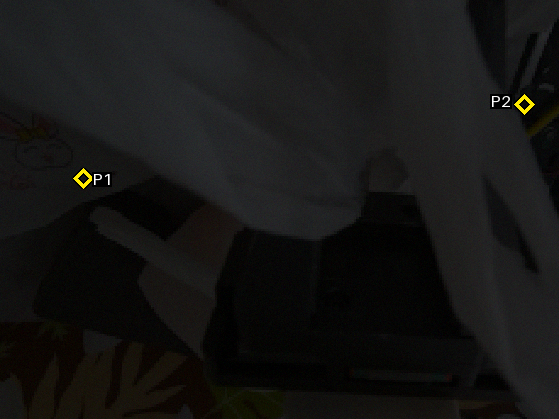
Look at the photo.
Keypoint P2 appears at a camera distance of 0.394 metres.
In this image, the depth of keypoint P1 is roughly 0.485 metres.
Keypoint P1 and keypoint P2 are 0.446 metres apart.
